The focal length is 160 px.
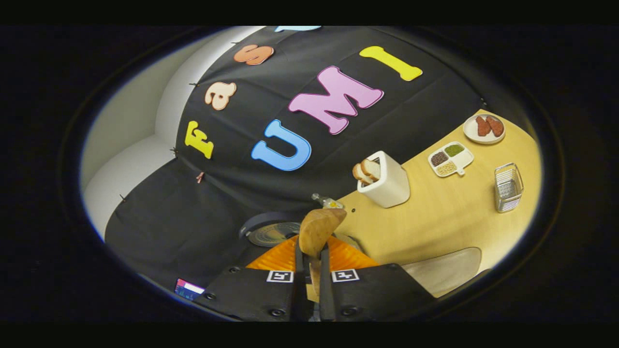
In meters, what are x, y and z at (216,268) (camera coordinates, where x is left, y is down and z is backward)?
(0.780, 0.854, -0.890)

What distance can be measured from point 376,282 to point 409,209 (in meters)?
0.511

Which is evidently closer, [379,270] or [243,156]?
[379,270]

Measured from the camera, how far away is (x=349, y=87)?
55.1 centimetres

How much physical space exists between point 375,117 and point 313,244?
27.19 inches

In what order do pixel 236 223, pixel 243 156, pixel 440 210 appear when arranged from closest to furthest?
pixel 440 210 < pixel 243 156 < pixel 236 223

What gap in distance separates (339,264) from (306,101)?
721mm

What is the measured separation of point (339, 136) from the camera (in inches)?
28.18

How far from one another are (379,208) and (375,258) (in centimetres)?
25.4

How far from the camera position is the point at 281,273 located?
0.232 feet

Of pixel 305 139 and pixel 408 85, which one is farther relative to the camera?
pixel 305 139

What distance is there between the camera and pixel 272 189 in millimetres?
983

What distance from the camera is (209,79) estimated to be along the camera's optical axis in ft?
2.039

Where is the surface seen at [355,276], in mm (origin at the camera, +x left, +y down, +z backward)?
(-25, 61, -65)

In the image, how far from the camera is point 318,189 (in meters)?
0.973

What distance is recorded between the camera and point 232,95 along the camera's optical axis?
67.4 centimetres

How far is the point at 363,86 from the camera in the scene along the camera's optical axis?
529 millimetres

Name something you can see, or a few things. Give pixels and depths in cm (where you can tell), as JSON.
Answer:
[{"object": "grey mat", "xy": [444, 268]}, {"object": "wire chopstick holder", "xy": [508, 187]}, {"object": "wooden spoon", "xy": [319, 227], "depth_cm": 11.4}, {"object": "cooker lid", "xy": [271, 233]}]
